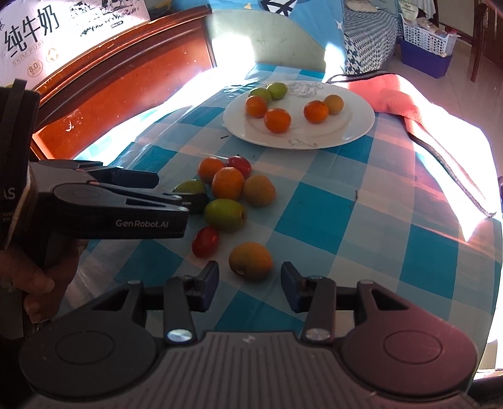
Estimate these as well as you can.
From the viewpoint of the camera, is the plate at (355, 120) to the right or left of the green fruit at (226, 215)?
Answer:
Right
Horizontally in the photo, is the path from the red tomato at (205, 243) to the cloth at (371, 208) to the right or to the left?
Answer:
Right
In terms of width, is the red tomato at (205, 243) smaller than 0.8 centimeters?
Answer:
No
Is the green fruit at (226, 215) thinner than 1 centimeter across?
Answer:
No
